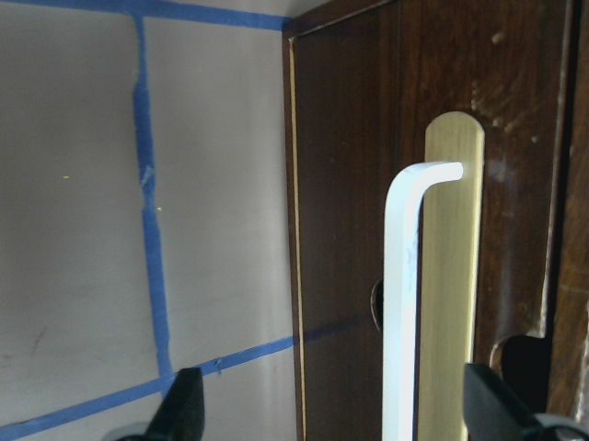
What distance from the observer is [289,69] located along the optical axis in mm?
297

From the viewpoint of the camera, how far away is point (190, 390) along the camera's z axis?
13.0cm

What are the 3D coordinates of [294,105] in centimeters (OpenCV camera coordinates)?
(-0.2, -8.2, 29.8)

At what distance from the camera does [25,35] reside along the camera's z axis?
0.224 metres

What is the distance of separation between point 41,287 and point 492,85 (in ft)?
0.837

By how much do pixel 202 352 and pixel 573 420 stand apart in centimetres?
22.8

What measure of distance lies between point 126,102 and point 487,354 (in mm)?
234

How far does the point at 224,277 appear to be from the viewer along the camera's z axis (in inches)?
12.05

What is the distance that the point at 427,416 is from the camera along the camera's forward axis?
204 mm

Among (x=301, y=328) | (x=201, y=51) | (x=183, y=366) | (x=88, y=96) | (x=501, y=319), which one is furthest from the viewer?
(x=301, y=328)

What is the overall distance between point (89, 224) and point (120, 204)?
0.82 inches

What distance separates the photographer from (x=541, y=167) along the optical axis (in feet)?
0.505

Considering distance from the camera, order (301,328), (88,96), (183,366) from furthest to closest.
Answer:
(301,328) → (183,366) → (88,96)

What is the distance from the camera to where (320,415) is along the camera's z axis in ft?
1.066

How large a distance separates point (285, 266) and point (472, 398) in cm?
20.5

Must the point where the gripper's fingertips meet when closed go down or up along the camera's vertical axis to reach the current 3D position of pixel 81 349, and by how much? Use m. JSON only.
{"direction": "down", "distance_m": 0.021}

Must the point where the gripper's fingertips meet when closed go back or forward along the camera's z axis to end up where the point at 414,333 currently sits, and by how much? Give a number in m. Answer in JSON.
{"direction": "forward", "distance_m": 0.022}

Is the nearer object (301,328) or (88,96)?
(88,96)

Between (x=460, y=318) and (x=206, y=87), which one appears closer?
(x=460, y=318)

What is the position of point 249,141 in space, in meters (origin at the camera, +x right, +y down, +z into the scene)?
(-0.033, -0.057, 0.300)

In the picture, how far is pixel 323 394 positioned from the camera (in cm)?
31.8

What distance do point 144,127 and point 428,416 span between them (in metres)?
0.225

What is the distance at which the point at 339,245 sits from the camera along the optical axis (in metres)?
0.275

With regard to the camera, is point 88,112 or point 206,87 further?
point 206,87

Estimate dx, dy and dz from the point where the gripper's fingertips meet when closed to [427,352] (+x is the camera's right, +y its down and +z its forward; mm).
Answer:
(48, 3, 39)

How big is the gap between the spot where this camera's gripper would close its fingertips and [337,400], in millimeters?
159

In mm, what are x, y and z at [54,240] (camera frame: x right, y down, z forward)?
(-140, 10, 246)
